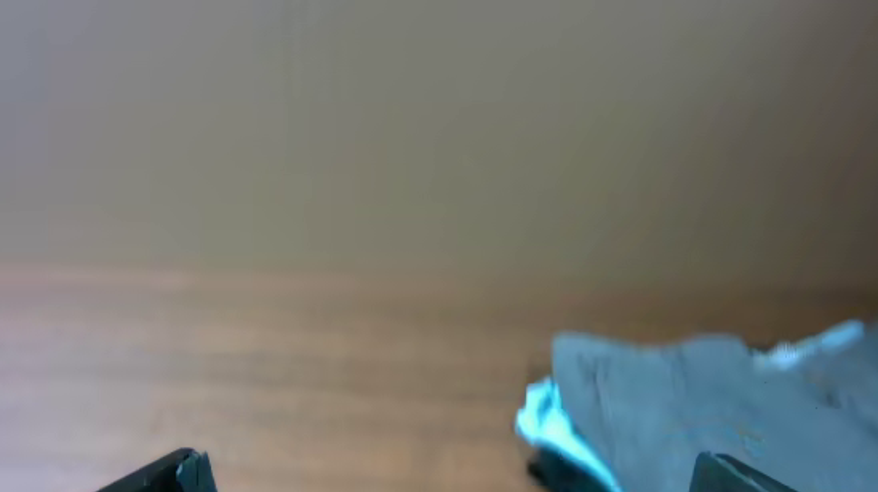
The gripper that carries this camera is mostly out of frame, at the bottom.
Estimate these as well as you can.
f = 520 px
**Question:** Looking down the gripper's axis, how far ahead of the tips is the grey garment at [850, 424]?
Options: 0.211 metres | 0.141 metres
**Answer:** 0.211 metres

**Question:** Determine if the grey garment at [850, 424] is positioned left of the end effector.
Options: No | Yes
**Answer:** No

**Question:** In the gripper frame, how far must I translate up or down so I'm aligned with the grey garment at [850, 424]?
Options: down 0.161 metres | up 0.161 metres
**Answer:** down 0.161 metres

